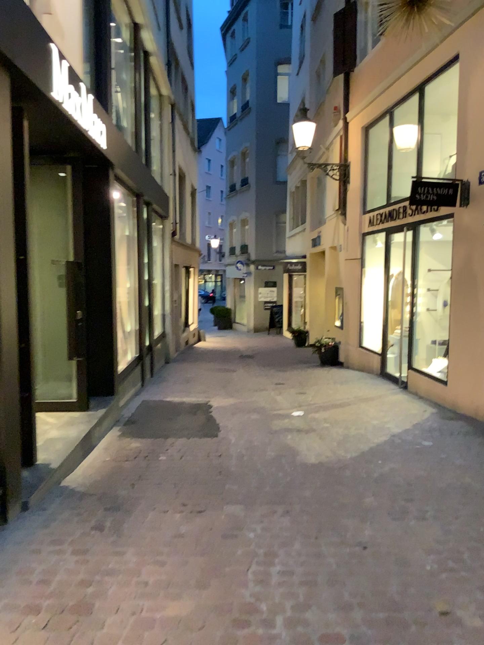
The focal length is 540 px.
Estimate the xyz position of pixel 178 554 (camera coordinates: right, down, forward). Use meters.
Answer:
(-0.33, 1.27, 2.85)

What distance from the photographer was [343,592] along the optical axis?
2.51 m

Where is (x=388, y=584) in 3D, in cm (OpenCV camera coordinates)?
(71, 130, 259)

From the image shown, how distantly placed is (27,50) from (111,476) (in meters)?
2.99

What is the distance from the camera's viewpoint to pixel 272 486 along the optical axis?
3.99 metres

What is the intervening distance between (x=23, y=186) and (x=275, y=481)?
2.73 meters

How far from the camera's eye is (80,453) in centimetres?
455

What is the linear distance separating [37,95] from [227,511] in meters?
3.00

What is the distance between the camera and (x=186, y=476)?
4.20 m

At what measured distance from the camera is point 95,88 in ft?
15.8

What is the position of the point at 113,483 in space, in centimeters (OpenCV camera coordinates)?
(-94, 125, 398)

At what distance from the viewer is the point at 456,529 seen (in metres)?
3.17

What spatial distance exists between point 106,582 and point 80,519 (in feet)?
2.66

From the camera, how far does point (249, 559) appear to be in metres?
2.80

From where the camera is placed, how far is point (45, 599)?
241cm

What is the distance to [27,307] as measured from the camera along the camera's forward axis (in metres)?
3.34
